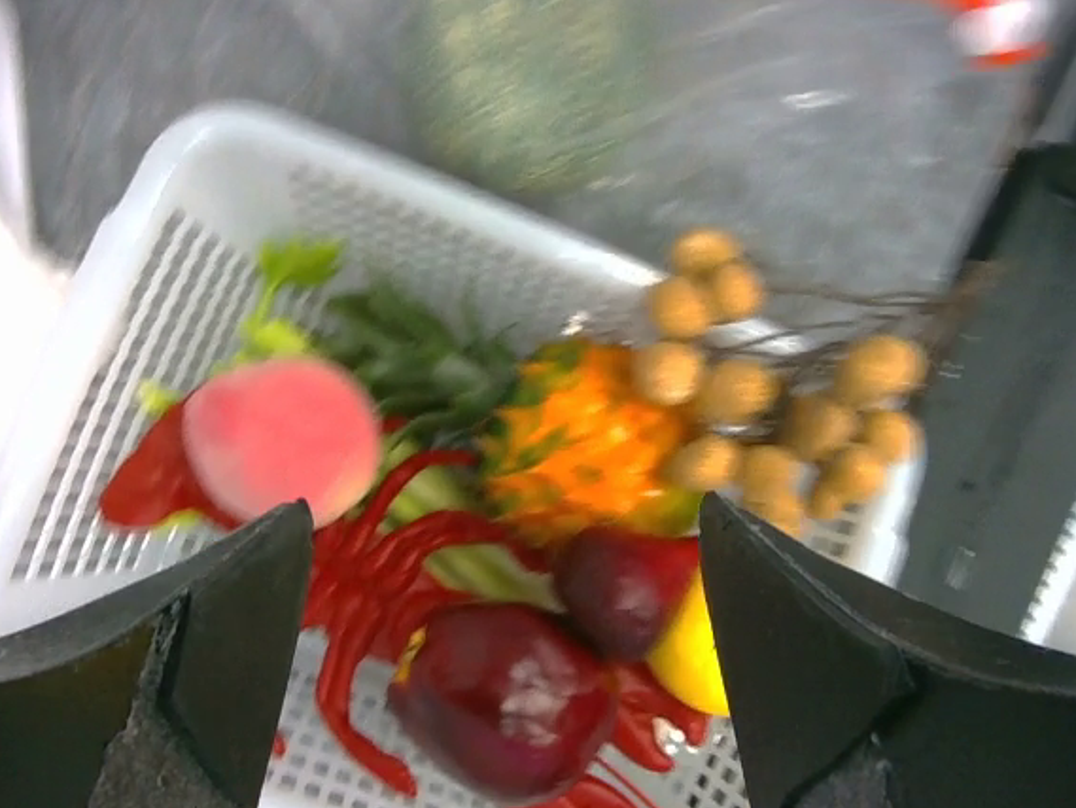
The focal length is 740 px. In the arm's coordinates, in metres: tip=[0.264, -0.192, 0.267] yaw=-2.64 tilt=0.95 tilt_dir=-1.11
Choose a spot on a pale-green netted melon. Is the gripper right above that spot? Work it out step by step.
Pale-green netted melon: pixel (524, 69)
Going straight down, the gripper lands at: (486, 491)
Offset right in the picture ~ 0.016 m
Offset up in the picture ~ 0.173 m
Picture right, in the arm's axes = (cos(yaw), sin(yaw)) = (cos(-2.64), sin(-2.64)) = (-0.877, -0.481)
Picture up, in the arm's axes = (-sin(yaw), cos(yaw)) = (0.481, -0.877)
Move = offset right * picture right + offset up * picture up = 0.016 * (-0.877, -0.481) + 0.173 * (0.481, -0.877) = (0.069, -0.159) m
Goal = tip + move = (0.264, -0.192) + (0.069, -0.159) = (0.333, -0.351) m
Length of the move = sqrt(0.069**2 + (-0.159)**2) = 0.173 m
Lined up (within 0.02 m)? 0.173 >= 0.02, so no
